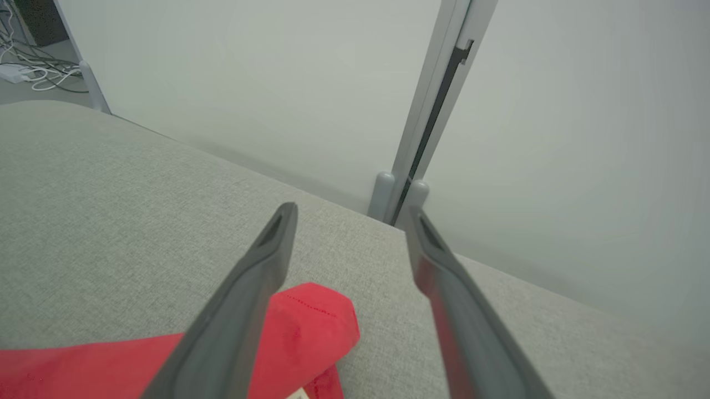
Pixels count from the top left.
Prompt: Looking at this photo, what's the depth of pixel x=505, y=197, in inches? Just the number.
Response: 19.5

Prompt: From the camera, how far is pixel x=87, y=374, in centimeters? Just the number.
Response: 14.7

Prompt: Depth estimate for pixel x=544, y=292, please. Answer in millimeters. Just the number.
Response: 274

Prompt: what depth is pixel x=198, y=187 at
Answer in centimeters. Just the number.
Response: 29.2

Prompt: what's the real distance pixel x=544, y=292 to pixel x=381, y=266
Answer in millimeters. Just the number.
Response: 177

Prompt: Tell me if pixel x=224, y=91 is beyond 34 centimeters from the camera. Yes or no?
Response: Yes.

